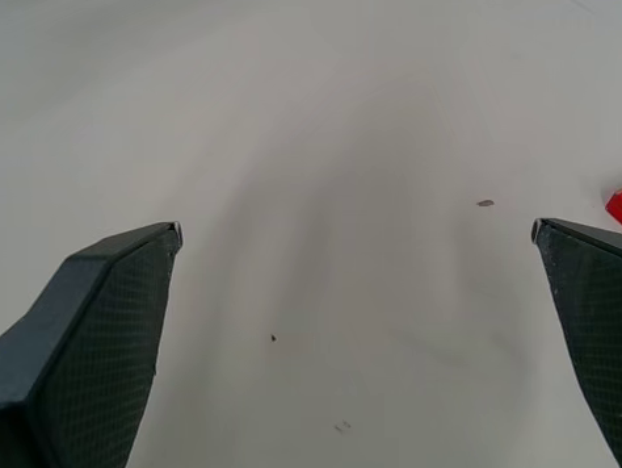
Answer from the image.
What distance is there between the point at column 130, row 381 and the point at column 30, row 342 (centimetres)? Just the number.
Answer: 2.1
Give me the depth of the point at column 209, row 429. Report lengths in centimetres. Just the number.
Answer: 12.9
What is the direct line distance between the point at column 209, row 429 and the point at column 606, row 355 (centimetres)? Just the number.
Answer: 9.1
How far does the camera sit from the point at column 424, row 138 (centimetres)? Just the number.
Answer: 21.3
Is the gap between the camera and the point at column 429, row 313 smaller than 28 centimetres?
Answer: Yep
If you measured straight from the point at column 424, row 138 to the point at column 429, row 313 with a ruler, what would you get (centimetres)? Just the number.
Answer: 8.7
